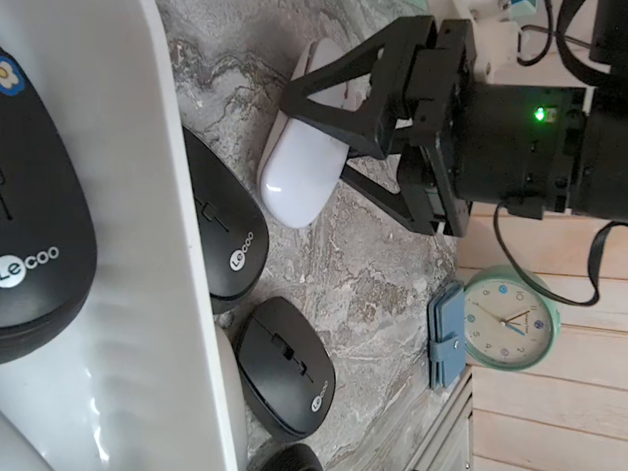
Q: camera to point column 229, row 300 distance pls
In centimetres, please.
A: It's 23.1 cm away.
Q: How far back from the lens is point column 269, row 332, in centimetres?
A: I'd say 27.5 cm.
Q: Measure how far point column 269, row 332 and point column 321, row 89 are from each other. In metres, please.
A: Estimated: 0.129 m.
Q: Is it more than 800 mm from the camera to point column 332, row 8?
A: No
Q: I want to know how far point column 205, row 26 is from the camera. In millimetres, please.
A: Estimated at 251 mm.
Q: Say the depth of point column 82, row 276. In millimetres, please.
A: Estimated at 172 mm.
